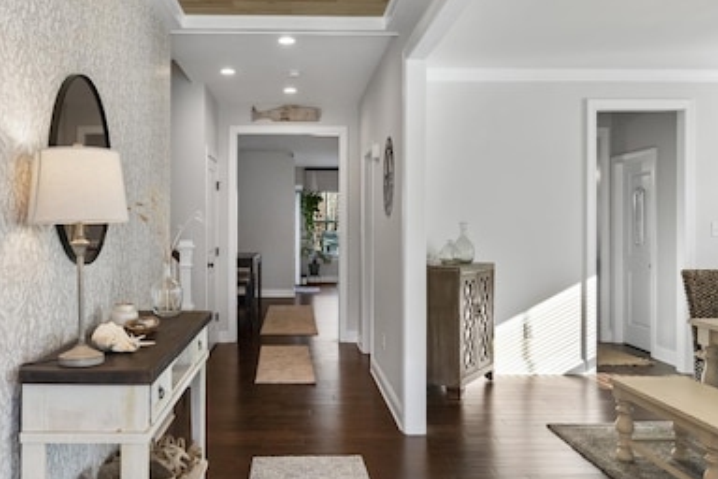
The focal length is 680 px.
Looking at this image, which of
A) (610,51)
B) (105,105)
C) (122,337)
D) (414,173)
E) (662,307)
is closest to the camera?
(122,337)

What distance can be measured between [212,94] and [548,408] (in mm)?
3954

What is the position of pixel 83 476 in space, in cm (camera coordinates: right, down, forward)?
(-102, 87, 242)

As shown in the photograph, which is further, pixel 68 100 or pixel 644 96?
pixel 644 96

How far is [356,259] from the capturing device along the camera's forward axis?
720 cm

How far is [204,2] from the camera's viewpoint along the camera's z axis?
3886 millimetres

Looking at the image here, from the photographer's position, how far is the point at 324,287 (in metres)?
14.1

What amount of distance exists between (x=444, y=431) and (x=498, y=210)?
88.6 inches

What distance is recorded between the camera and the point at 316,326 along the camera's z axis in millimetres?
8256

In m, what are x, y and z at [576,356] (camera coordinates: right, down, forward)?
(1.78, 0.97, 5.74)

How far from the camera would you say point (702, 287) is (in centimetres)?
437

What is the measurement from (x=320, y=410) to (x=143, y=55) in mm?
2482

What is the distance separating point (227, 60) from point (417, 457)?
3.08m

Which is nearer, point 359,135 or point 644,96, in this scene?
point 644,96

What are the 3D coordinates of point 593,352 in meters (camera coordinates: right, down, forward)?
(1.93, 0.94, 5.77)

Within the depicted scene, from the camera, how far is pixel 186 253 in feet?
12.4

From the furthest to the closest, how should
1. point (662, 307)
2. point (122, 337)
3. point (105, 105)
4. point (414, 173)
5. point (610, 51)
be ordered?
point (662, 307) > point (610, 51) > point (414, 173) > point (105, 105) > point (122, 337)

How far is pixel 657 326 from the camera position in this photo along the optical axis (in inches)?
252

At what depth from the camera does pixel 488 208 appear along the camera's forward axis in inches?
225

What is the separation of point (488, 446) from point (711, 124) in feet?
11.9

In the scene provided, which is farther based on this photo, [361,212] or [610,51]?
[361,212]

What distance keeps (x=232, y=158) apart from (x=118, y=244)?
4316 mm

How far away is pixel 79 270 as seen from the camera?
6.49 feet
